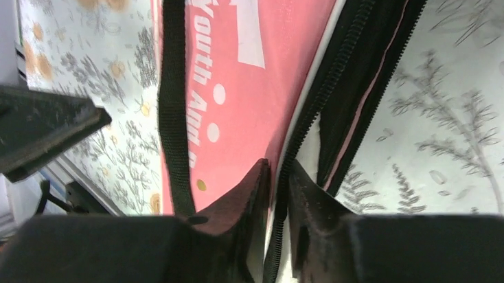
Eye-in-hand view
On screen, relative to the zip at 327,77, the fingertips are lower.
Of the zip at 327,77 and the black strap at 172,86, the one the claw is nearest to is the zip.
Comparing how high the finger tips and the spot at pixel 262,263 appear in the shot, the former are higher.
